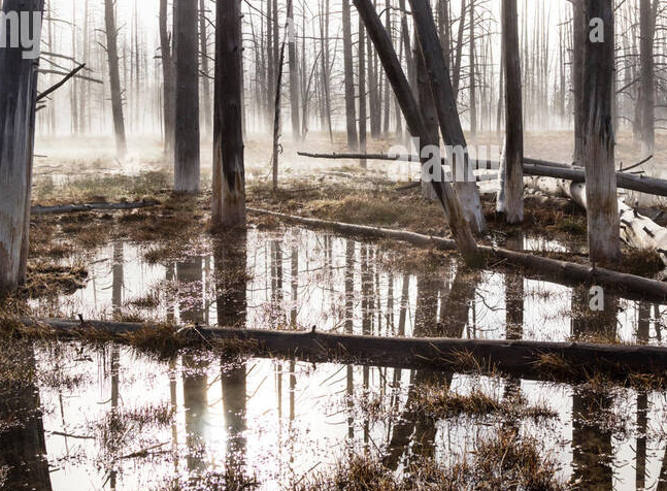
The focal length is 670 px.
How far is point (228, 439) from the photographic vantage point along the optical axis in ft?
12.2

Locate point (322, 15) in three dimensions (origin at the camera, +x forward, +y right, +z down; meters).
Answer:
(43.29, -0.61, -14.85)

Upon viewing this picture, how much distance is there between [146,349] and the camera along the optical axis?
5.42 meters

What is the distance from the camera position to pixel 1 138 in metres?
6.67

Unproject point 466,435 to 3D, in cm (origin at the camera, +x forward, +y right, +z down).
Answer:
(359, 72, 102)

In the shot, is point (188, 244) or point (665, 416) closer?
point (665, 416)

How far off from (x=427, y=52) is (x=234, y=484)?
6.18 meters

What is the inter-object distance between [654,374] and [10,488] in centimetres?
359

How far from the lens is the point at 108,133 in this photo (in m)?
68.2

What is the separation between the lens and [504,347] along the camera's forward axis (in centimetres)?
453

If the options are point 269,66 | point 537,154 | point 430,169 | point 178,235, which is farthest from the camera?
point 269,66

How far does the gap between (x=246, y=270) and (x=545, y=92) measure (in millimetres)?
51517

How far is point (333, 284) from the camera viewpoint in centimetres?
755

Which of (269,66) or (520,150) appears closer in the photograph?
(520,150)

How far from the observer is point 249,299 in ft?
22.7

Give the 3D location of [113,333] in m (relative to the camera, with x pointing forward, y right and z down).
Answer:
(5.59, -1.66, 0.67)

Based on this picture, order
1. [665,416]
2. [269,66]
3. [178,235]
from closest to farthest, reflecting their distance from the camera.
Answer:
1. [665,416]
2. [178,235]
3. [269,66]

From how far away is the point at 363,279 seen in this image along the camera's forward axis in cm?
774

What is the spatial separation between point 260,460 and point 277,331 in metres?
1.77

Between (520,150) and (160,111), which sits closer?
(520,150)

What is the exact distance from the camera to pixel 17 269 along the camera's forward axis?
7008 millimetres

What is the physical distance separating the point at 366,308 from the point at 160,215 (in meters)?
6.92

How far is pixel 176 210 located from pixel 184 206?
462 mm
